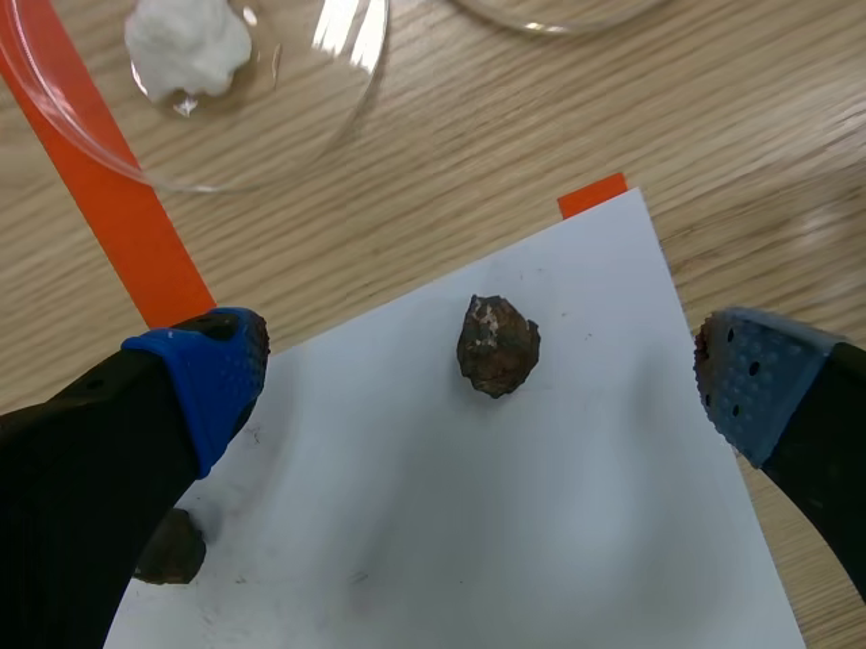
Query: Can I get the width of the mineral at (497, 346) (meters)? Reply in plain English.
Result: The width across the mineral at (497, 346) works out to 0.022 m.
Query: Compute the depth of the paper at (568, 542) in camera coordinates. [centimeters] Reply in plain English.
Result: In camera coordinates, the paper at (568, 542) has a depth of 16.4 cm.
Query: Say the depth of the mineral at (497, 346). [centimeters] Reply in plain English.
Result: The distance between the lens and the mineral at (497, 346) is 13.0 cm.
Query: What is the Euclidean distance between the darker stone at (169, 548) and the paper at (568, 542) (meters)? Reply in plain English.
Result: The estimated distance from the paper at (568, 542) to the darker stone at (169, 548) is 0.116 m.
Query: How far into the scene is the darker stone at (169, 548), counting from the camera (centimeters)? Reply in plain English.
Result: Relative to the camera, the darker stone at (169, 548) sits at a depth of 14.7 cm.
